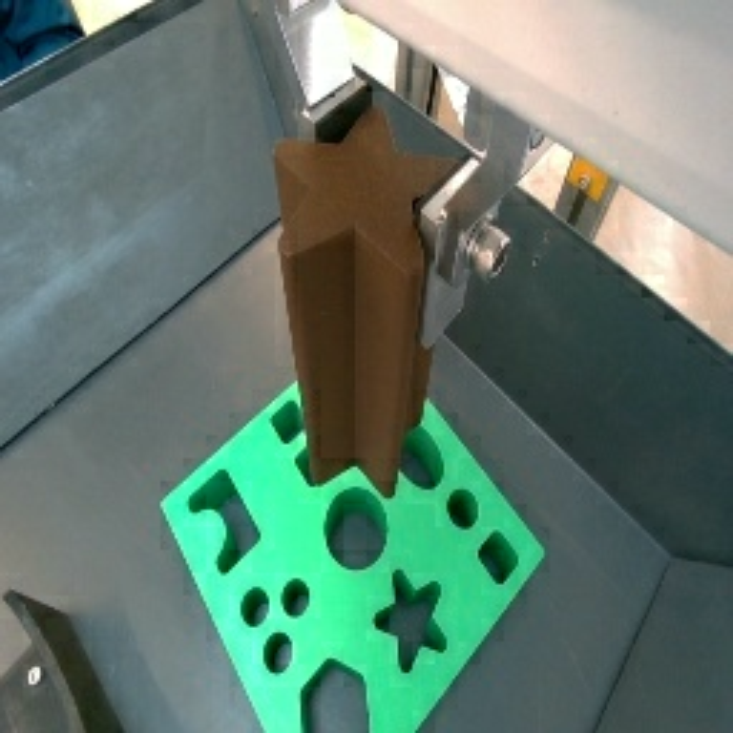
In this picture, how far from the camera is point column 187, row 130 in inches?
18.8

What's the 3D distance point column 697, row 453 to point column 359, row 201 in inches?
14.1

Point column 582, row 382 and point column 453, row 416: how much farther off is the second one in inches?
2.8

